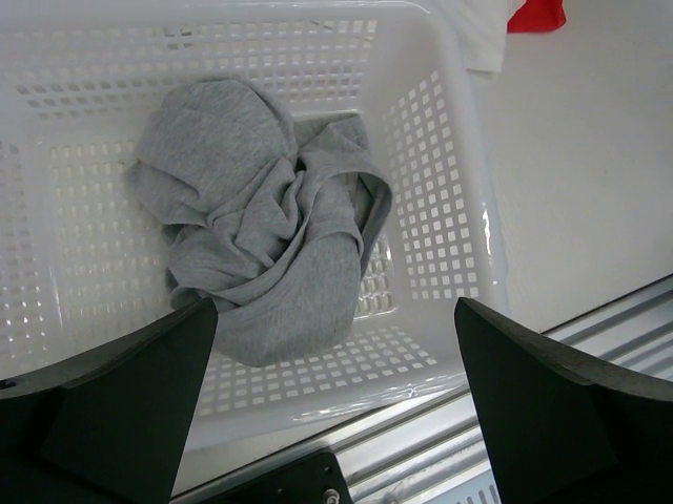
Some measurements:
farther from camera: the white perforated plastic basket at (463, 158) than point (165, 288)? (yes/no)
no
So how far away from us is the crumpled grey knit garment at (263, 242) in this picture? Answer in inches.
approximately 9.9 inches
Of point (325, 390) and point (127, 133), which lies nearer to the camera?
point (325, 390)
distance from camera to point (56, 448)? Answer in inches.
approximately 2.6 inches
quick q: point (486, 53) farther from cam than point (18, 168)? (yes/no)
yes
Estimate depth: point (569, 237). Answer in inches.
approximately 15.9 inches
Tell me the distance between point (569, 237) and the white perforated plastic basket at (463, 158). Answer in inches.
approximately 7.8 inches
